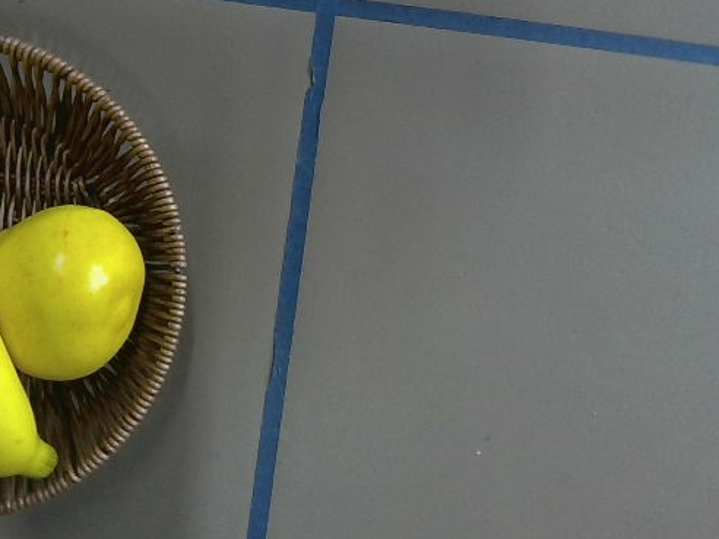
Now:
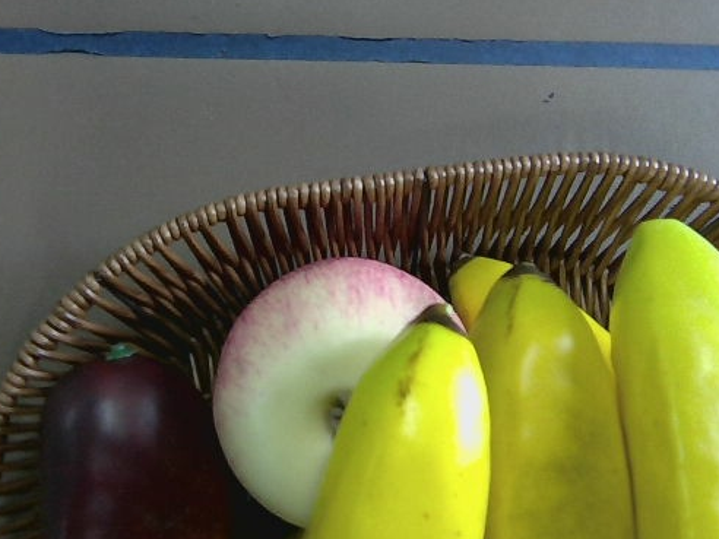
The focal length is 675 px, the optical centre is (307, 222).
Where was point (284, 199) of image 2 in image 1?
out of view
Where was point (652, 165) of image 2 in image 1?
[6, 40]
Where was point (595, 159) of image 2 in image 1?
out of view
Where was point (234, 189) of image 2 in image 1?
out of view
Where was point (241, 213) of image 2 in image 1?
out of view
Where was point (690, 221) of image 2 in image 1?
[55, 89]
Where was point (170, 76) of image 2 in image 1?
out of view
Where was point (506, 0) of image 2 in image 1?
out of view
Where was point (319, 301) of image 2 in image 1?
out of view
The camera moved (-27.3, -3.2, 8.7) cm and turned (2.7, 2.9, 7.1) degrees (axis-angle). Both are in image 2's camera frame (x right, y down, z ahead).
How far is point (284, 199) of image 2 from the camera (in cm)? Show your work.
Same point in image 1: out of view, so can't triangulate
Depth: about 21.1 cm
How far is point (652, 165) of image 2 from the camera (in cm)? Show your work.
Same point in image 1: (6, 40)
Lens distortion: small
With the camera's turn undone = (6, 40) rotated by (-2.7, -2.9, -7.1) degrees = (-51, 111)
Shift in x = -51 - 652 = -703 px
Pixels from centre = -51 - 307 = -358 px
Depth = (focal length * move right - pixels from centre * move ahead) / shift = (675 * (-27.3) - (-358) * 8.7) / (-703) = (-18427.5 - (-3114.6)) / (-703) = -15312.9 / (-703) = 21.8 cm
